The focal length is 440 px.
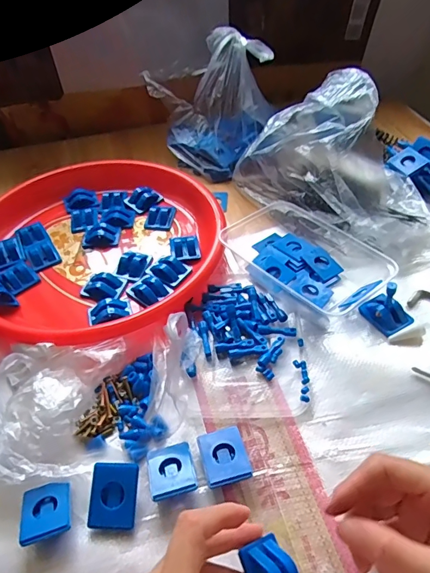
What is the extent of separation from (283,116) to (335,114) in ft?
0.21

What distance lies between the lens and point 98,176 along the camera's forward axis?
598mm

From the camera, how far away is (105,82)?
28.30 inches

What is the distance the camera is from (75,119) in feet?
2.45

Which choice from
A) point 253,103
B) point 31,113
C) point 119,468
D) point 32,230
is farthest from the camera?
point 31,113

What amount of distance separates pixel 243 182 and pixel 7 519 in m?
0.45

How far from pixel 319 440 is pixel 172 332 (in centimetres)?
14.8

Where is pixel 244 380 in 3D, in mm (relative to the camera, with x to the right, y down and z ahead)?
(27, 86, 398)

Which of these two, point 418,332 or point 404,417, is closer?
point 404,417

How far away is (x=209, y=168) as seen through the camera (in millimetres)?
622

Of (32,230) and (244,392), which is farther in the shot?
(32,230)

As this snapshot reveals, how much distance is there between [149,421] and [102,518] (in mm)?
79

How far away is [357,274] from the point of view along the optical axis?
1.581ft

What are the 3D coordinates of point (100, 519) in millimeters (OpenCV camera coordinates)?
(-83, 169, 316)

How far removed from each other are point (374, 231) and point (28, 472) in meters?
0.40

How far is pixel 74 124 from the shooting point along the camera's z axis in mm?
753

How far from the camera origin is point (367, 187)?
0.56 metres

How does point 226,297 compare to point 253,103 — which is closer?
point 226,297

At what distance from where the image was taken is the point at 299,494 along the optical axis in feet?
1.07

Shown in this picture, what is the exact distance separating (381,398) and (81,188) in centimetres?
45.8

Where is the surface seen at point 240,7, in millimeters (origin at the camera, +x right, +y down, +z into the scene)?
(40, -444, 691)

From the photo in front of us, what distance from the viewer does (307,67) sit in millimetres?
766

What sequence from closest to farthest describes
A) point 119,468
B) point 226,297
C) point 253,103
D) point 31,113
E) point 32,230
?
1. point 119,468
2. point 226,297
3. point 32,230
4. point 253,103
5. point 31,113
